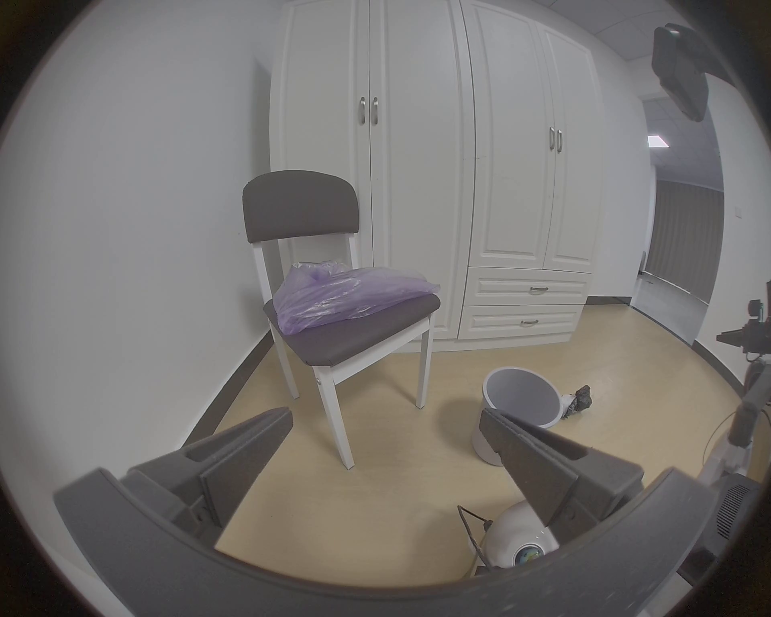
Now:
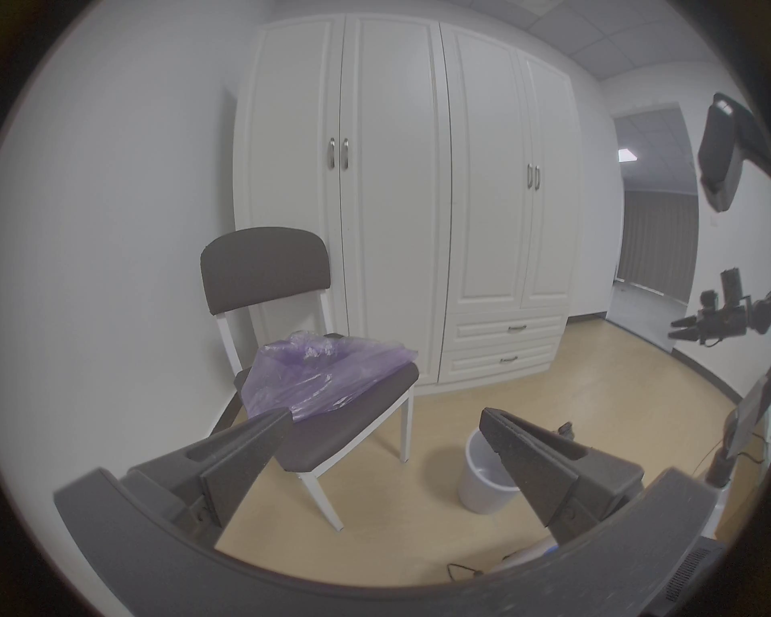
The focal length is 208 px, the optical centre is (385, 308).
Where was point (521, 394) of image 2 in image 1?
[539, 359]
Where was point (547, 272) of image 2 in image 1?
[571, 236]
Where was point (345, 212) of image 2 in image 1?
[374, 163]
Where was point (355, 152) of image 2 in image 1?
[384, 110]
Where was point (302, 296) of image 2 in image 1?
[331, 237]
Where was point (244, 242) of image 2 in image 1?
[282, 180]
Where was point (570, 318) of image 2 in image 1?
[593, 297]
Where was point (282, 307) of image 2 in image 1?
[311, 252]
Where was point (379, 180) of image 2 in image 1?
[406, 135]
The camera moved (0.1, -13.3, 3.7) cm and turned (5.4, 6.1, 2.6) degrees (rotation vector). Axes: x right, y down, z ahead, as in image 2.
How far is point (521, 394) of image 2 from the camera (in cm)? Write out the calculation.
In image 1: (539, 359)
Lens distortion: too large to triangulate
Depth by eye: about 93.3 cm
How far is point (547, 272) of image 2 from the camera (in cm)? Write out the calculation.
In image 1: (571, 236)
Lens distortion: too large to triangulate
Depth by eye: about 84.6 cm
